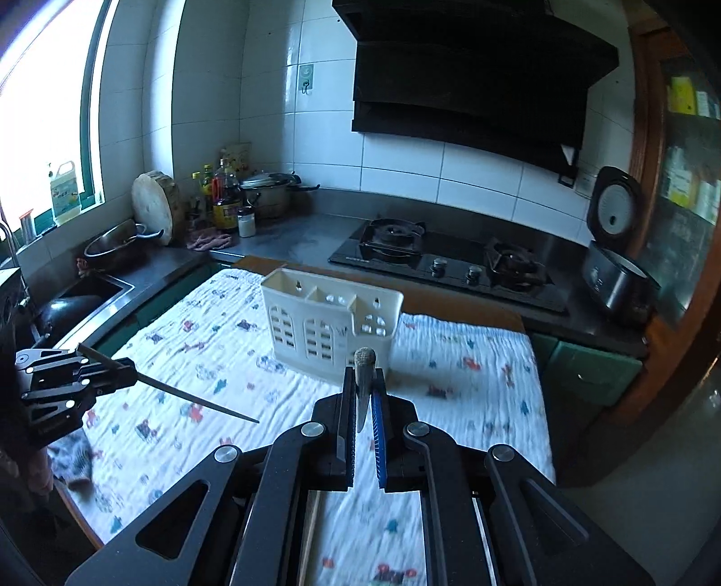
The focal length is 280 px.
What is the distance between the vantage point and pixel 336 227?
105.5cm

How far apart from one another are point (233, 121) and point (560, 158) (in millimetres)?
1452

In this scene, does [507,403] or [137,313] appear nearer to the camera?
[507,403]

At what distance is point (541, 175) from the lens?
838mm

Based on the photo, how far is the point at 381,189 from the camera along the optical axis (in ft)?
3.599

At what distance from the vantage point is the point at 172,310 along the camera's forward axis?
1.764 feet

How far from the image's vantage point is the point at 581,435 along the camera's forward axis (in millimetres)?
717

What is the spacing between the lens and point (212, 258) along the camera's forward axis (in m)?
0.860

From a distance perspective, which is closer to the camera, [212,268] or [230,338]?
[230,338]

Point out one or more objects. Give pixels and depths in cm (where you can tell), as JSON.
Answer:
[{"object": "printed cloth", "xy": [216, 360], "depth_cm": 43.2}, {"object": "gas hob", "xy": [446, 261], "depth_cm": 85.6}, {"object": "open rice cooker", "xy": [618, 279]}, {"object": "pot", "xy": [266, 194]}, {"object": "sink", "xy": [90, 293]}, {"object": "white utensil caddy", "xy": [329, 324], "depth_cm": 35.4}]

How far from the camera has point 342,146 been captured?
1.036m

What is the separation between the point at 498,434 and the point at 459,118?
100.2 cm

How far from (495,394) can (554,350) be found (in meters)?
0.404

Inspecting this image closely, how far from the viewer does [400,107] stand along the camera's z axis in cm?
83.9

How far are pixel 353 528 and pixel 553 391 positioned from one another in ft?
2.511

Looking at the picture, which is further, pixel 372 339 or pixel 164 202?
pixel 164 202

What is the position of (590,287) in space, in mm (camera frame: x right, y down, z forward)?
(784, -66, 697)

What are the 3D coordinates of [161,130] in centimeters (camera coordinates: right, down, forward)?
(-80.4, -71.6, 73.8)
